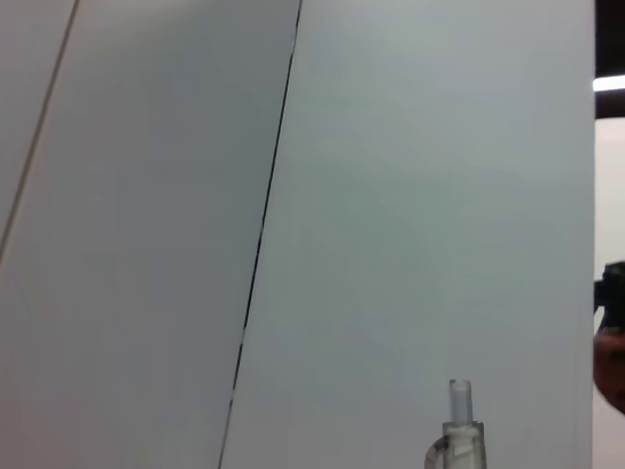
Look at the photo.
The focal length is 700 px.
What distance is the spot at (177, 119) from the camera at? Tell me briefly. Roughly 718 millimetres.
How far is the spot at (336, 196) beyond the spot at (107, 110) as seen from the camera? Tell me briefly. Looks like 281 millimetres.
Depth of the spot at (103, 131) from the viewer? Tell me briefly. 608 millimetres.
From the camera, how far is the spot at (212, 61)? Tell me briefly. About 783 millimetres from the camera.
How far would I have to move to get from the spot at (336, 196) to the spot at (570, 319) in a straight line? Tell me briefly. The distance is about 310 millimetres.
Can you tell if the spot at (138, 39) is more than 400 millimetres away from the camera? Yes
